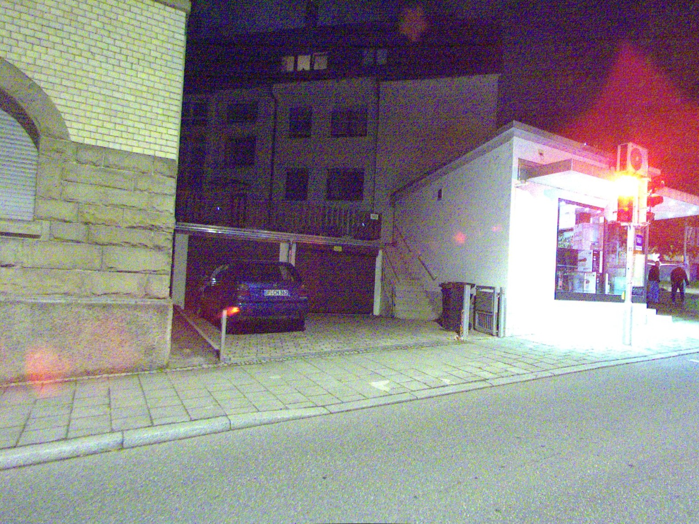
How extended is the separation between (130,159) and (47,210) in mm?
1071

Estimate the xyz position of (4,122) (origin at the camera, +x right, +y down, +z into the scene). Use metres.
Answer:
(-3.94, -1.53, 5.09)

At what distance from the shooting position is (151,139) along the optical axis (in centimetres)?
568

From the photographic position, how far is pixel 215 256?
12330mm

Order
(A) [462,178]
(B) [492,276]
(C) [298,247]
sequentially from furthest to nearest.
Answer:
1. (C) [298,247]
2. (A) [462,178]
3. (B) [492,276]

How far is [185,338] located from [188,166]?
645 inches

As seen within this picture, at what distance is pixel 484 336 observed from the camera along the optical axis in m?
8.20

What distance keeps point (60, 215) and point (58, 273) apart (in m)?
0.66

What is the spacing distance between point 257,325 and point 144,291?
145 inches

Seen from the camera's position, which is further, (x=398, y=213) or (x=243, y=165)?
(x=243, y=165)

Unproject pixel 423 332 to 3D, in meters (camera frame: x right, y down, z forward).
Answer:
(1.51, 1.36, 8.62)

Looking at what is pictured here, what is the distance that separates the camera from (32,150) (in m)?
5.19

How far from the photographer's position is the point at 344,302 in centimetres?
1350

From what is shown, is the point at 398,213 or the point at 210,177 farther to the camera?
the point at 210,177

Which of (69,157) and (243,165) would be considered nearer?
(69,157)

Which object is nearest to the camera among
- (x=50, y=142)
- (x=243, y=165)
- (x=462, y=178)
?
(x=50, y=142)

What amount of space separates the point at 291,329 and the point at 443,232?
5.47m

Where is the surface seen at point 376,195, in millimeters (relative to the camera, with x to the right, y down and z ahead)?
(1126, -2616, 17601)

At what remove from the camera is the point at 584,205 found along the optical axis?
36.1 ft

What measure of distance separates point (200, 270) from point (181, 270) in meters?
0.48

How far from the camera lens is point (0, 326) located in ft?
16.0

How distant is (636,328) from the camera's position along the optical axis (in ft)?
31.9

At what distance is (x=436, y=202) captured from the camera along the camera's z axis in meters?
12.5
